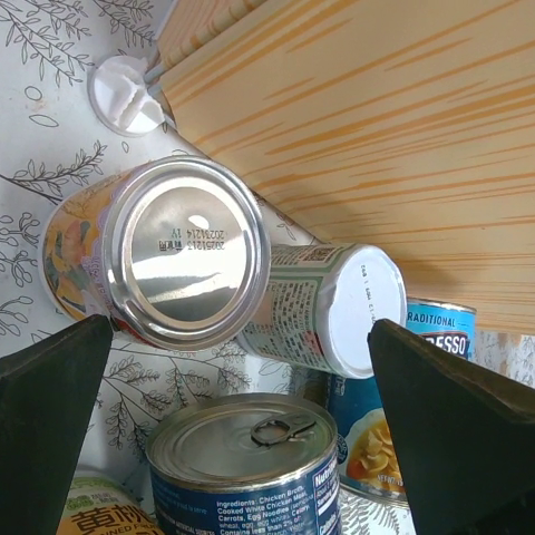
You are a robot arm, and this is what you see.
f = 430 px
> If a scanner read the photo column by column starting from the right, which would it reach first: the white cap at <123, 105> or the pull-tab lid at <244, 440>?
the pull-tab lid
> In a horizontally flipped copy of this photo, which side of the white cap at <123, 105> would the pull-tab lid be on: left or right?
left
> Reading the image line by line, starting at the top like a page of text, which of the pull-tab lid or the white cap at <123, 105> comes earlier?
the white cap
> If the screen darkens row by row starting at the bottom, which of the white cap at <123, 105> or the pull-tab lid goes dark first?
the pull-tab lid
